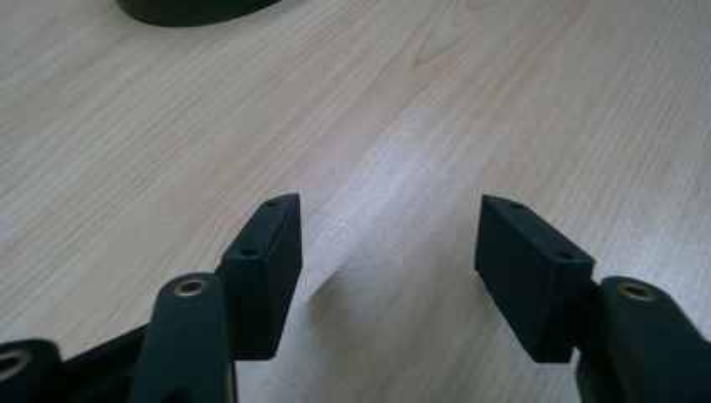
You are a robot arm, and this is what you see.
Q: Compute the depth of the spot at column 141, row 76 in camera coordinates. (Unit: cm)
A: 18.5cm
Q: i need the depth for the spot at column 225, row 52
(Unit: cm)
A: 18.6cm
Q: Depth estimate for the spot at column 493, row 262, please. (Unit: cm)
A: 8.7cm
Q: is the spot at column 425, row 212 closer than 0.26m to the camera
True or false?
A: True
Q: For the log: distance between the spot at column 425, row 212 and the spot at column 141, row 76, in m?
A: 0.161m
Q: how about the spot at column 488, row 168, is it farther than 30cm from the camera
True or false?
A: False
